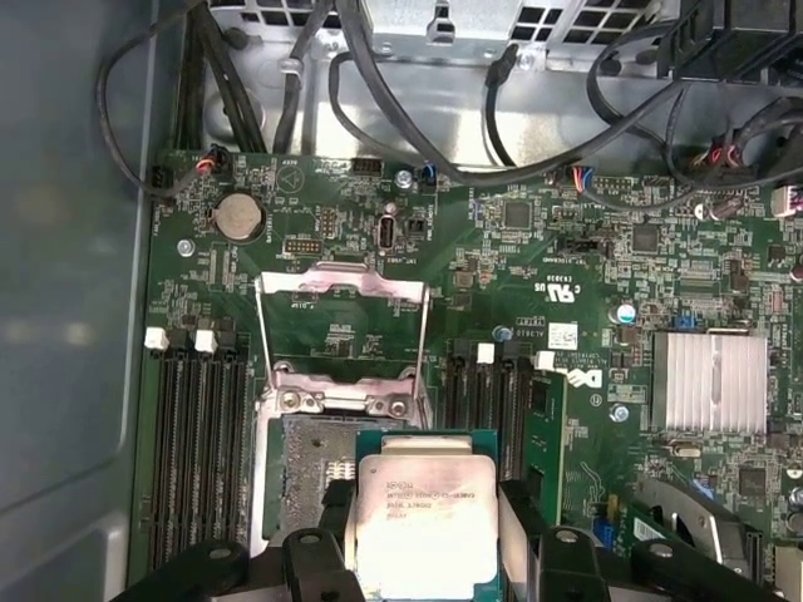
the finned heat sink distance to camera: 0.208m
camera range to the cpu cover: 0.218m
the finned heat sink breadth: 0.046m
